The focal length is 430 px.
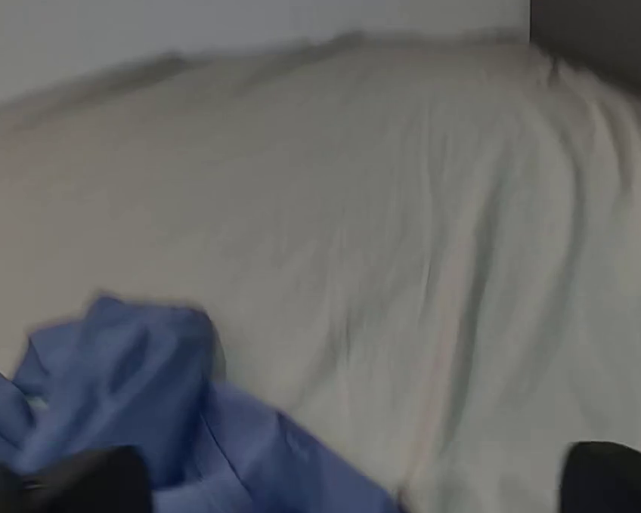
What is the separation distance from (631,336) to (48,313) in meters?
0.474

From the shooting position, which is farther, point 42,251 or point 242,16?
point 242,16

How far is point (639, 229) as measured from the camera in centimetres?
33.4

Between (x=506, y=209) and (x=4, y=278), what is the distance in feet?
1.734

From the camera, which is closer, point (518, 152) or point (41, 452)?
point (41, 452)

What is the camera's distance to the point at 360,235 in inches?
14.78

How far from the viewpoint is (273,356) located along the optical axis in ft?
0.926

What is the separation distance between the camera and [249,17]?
107.9cm

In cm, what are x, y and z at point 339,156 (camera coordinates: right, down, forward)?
(2.1, -12.1, 50.5)

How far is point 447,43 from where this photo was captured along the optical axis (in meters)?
0.990

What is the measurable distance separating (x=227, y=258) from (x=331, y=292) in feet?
0.342

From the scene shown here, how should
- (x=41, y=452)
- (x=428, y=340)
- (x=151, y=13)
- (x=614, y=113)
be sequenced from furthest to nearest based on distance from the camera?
1. (x=151, y=13)
2. (x=614, y=113)
3. (x=428, y=340)
4. (x=41, y=452)

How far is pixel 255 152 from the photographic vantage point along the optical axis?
53.4cm

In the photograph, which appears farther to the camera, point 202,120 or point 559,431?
point 202,120

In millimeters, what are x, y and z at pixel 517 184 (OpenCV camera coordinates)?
(207, -76, 416)

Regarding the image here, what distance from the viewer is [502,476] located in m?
0.196

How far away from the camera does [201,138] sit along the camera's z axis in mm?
602

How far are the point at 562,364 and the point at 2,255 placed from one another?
1.869ft

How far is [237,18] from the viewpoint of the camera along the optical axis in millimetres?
1080

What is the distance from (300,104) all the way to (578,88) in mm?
517

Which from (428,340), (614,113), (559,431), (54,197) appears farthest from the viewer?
(614,113)

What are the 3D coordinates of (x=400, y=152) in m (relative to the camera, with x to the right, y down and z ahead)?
(0.094, -0.124, 0.494)

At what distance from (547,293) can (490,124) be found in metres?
0.337
